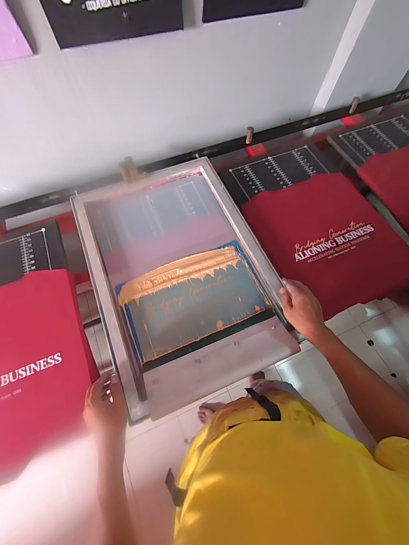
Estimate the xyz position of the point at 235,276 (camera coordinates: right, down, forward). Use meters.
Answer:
(0.087, 0.011, 0.644)

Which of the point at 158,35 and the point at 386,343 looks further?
the point at 386,343

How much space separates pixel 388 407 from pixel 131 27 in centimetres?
94.5

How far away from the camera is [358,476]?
22.5cm

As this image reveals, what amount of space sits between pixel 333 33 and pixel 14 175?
1.136m

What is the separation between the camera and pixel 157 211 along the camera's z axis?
0.736 meters

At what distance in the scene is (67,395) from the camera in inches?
21.37

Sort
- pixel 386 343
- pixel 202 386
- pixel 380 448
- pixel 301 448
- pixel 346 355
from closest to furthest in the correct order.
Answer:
pixel 301 448, pixel 380 448, pixel 346 355, pixel 202 386, pixel 386 343

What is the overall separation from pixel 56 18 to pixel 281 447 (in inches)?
34.67

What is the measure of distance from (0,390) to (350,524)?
0.666m

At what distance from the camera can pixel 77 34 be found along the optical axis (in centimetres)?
51.2

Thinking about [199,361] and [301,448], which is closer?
[301,448]

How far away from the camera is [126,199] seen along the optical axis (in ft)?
2.458

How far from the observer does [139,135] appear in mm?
738

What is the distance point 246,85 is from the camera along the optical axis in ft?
2.420

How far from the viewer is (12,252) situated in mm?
660

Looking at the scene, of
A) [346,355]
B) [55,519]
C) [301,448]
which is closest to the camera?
[301,448]

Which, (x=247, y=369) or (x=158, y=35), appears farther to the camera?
(x=158, y=35)

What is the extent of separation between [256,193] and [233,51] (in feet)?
1.280

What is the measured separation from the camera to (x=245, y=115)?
807 mm

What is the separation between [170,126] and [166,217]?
0.980ft

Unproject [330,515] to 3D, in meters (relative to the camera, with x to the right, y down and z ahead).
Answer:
(0.113, 0.219, 0.207)

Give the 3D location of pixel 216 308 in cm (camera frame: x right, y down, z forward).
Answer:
(3.3, 9.6, 60.7)
